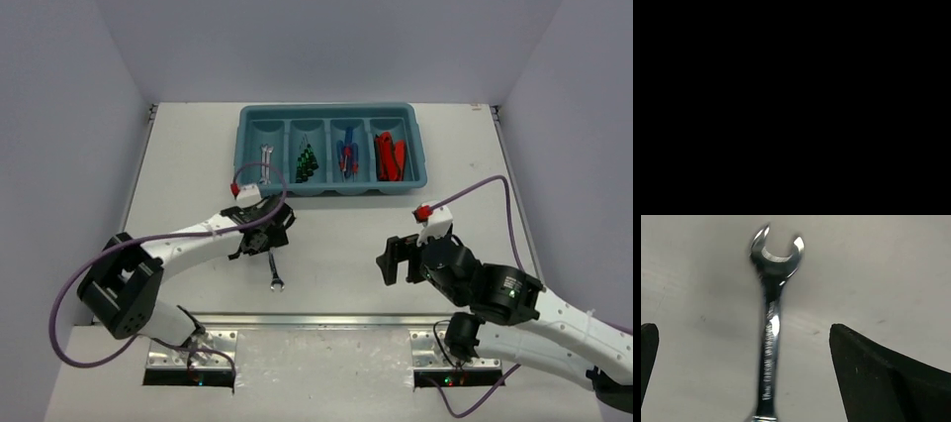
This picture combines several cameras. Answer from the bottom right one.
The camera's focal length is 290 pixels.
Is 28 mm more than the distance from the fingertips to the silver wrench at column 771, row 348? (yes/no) No.
